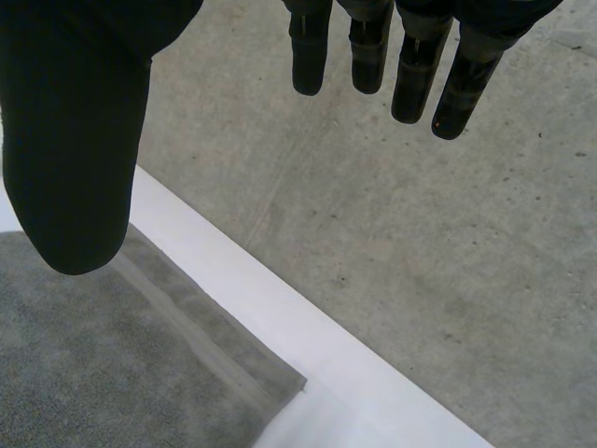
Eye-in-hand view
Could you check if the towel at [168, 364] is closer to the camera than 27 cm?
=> No
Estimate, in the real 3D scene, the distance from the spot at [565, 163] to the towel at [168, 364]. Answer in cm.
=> 59.5 cm
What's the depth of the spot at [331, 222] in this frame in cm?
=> 69.2 cm
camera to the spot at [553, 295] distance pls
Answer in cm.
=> 54.6 cm
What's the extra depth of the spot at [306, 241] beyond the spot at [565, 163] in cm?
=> 19.3 cm
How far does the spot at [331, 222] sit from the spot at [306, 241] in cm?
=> 6.4 cm
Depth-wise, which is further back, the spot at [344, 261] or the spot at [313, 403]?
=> The spot at [344, 261]
